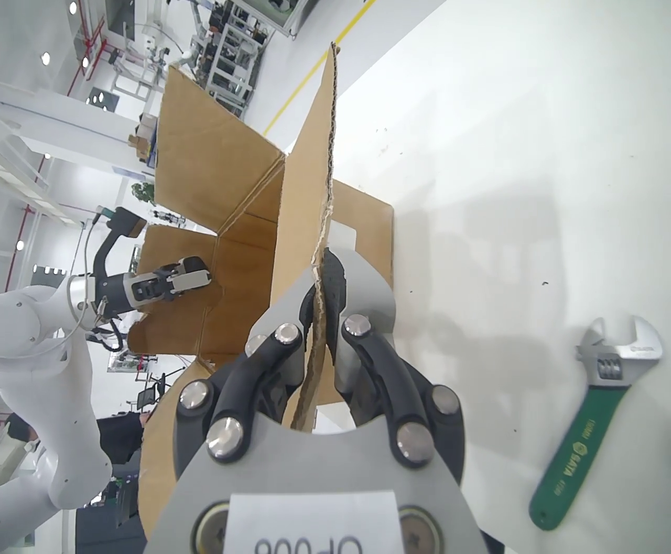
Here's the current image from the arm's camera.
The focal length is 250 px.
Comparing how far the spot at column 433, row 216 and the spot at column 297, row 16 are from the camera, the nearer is the spot at column 433, row 216.
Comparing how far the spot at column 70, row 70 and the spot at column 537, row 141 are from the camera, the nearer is the spot at column 537, row 141.
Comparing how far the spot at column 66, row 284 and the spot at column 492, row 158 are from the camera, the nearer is the spot at column 492, row 158.
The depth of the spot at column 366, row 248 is 28.7 cm.
